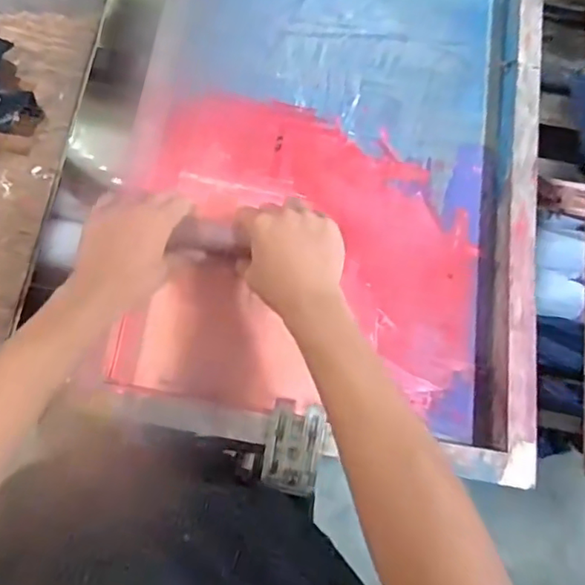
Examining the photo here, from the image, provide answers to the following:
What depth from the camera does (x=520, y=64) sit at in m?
0.67

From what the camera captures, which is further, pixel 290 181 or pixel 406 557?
pixel 290 181

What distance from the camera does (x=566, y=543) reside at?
1803 mm

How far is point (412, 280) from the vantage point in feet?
2.10

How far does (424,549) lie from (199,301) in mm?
317

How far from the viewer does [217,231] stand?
1.652 ft

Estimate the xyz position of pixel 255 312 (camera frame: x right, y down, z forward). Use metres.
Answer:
(-0.040, 0.020, 0.593)

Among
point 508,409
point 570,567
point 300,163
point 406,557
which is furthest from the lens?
point 570,567

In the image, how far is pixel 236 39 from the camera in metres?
0.66

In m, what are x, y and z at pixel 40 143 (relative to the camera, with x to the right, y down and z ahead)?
(-0.291, -0.172, 0.618)

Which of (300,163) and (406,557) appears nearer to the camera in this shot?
(406,557)

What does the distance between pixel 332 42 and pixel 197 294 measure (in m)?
0.36

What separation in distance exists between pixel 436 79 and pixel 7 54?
0.52 meters

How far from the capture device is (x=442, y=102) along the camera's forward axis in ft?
2.27

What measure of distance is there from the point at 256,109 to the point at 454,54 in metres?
0.27

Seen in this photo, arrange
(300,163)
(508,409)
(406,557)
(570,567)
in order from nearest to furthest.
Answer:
(406,557) < (508,409) < (300,163) < (570,567)

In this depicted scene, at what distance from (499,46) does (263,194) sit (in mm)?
358

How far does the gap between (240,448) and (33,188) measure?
0.37m

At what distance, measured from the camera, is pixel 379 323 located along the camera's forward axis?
0.62 m

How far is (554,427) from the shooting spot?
168.2cm

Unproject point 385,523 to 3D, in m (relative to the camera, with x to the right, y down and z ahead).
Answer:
(0.060, 0.151, 0.396)

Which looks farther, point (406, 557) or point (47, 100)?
point (47, 100)

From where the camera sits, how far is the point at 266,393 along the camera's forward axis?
585 mm
